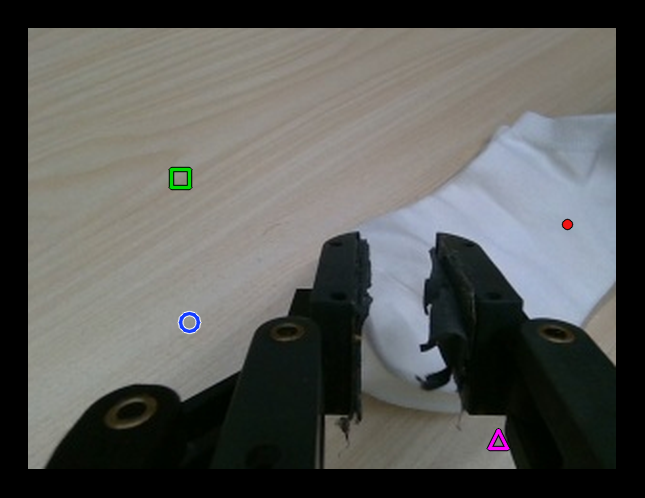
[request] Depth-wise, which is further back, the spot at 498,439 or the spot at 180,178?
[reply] The spot at 180,178 is further away.
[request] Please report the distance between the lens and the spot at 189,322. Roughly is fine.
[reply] About 155 mm from the camera.
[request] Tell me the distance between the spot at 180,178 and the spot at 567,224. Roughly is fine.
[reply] About 178 mm apart.
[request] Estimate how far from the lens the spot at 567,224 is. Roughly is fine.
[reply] Depth: 184 mm.
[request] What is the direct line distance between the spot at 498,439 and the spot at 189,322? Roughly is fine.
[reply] It comes to 116 mm.
